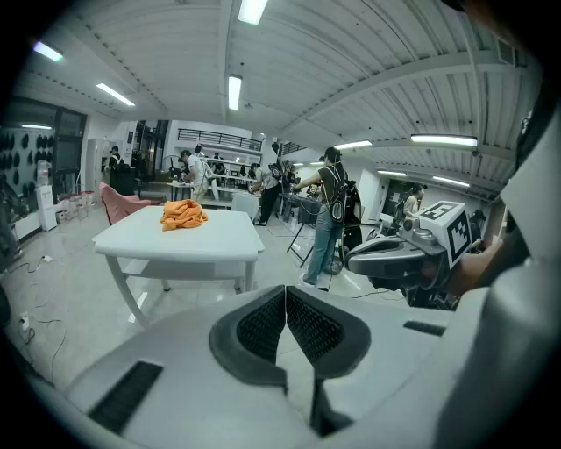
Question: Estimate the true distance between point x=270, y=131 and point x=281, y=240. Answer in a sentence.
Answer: Point x=281, y=240 lies at a distance from point x=270, y=131 of about 367 centimeters.

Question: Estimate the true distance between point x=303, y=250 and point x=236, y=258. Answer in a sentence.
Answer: Point x=236, y=258 lies at a distance from point x=303, y=250 of about 196 centimeters.

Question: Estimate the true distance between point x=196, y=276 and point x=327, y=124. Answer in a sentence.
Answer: Point x=327, y=124 lies at a distance from point x=196, y=276 of about 401 centimeters.

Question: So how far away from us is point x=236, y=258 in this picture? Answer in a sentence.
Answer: Along the camera's viewing axis, point x=236, y=258 is 49 centimeters out.

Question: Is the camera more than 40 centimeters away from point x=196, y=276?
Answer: Yes.

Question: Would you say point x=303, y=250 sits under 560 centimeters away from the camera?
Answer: Yes.

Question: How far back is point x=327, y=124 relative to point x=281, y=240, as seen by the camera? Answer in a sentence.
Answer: Depth-wise, point x=327, y=124 exceeds point x=281, y=240 by 39 centimeters.

